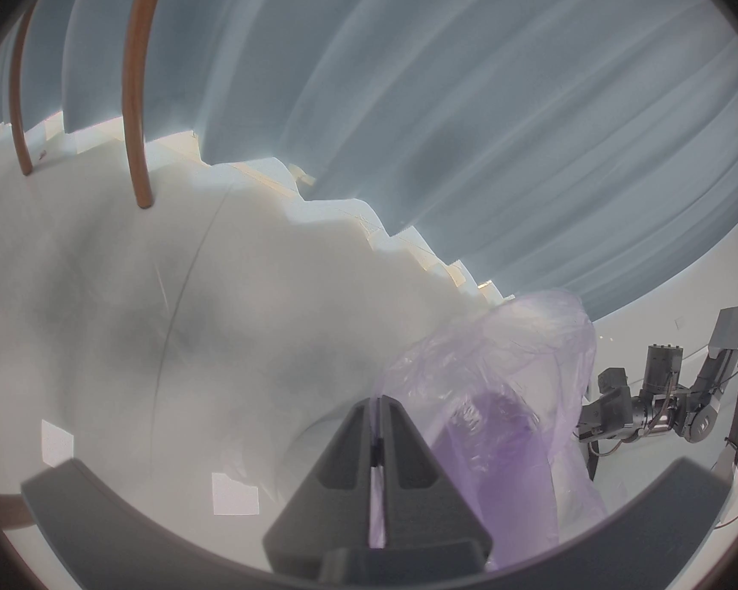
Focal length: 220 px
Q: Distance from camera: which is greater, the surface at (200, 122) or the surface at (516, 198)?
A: surface at (516, 198)
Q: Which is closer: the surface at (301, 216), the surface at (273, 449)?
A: surface at (273, 449)
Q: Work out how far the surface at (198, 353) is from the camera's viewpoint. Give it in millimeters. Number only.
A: 241
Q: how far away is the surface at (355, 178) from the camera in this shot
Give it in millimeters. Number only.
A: 436
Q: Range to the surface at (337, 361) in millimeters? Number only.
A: 355
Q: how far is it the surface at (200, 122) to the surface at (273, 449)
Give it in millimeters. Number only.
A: 546
